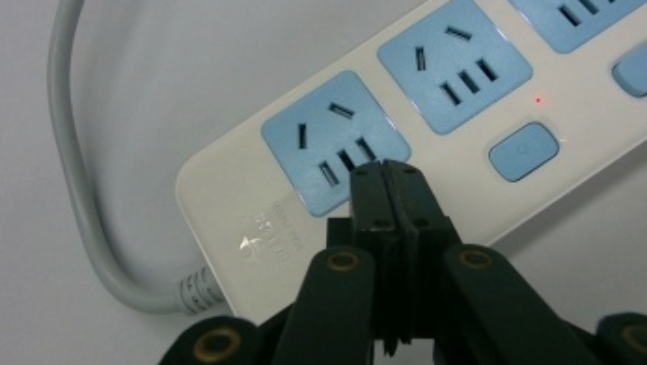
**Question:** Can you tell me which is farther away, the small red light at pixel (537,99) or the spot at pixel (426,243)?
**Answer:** The small red light at pixel (537,99)

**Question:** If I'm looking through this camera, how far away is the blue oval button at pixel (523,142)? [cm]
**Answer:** About 10.9cm

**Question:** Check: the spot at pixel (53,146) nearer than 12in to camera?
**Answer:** Yes

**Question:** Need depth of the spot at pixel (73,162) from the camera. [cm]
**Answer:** About 15.9cm

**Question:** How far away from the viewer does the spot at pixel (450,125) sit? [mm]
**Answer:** About 113mm

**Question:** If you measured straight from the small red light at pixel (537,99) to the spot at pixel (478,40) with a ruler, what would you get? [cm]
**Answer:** About 2.5cm

